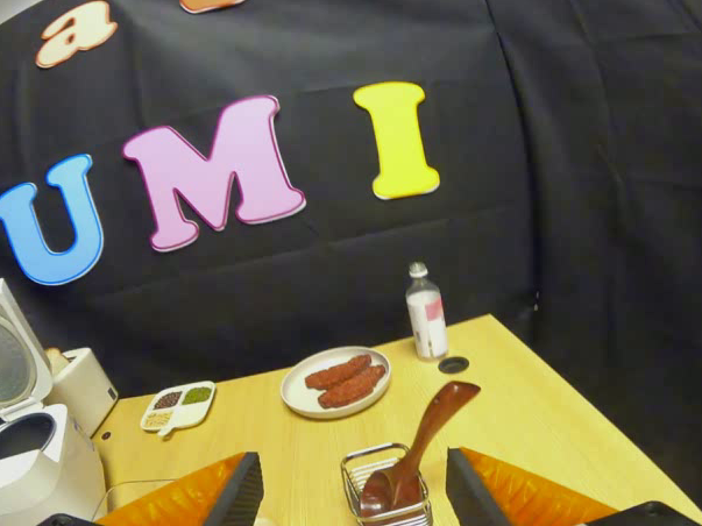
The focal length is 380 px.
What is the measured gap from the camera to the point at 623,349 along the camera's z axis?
0.688m

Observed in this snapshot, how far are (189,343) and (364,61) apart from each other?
854 mm

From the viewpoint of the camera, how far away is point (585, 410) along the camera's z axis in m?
0.407

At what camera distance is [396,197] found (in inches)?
32.59

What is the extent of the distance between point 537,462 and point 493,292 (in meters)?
0.629

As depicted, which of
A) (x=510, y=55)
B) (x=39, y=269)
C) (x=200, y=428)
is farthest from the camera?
(x=510, y=55)

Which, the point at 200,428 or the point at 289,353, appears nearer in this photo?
the point at 200,428

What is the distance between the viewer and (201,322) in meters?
0.810

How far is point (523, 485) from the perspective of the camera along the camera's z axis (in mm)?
88

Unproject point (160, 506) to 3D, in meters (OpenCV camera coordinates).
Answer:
(-0.058, 0.081, 0.078)

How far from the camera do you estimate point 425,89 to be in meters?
0.780

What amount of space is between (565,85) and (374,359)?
2.695 feet

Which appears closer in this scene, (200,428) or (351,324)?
(200,428)

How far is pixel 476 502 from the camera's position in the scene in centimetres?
8.5

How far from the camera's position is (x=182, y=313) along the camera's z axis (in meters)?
0.796

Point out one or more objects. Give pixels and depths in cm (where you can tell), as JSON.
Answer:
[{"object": "small divided seasoning dish", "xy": [179, 406], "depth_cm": 63.2}, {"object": "white box", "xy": [85, 389], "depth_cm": 61.2}, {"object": "bottle", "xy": [426, 311], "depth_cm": 61.6}, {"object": "cooker", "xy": [21, 470]}, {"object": "wooden spoon", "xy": [423, 441], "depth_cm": 28.7}, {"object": "wooden table", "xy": [580, 447], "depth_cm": 34.6}]

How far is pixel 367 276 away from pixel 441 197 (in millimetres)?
274

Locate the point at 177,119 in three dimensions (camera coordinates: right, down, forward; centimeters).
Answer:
(-37.1, -36.1, 69.4)
